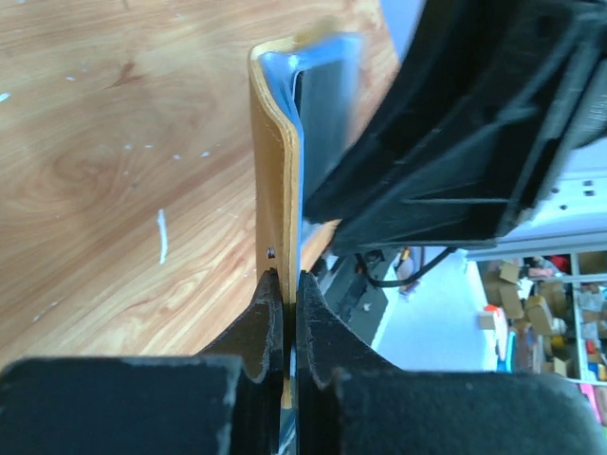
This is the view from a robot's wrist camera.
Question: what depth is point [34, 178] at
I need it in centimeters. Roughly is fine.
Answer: 19 cm.

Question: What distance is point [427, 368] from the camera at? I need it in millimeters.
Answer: 573 mm.

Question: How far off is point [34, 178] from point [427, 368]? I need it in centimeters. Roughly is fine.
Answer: 53 cm.

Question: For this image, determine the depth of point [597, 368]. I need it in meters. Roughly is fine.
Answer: 3.68 m.

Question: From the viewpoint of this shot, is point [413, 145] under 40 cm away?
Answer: Yes.

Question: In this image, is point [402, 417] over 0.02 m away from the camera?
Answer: Yes.

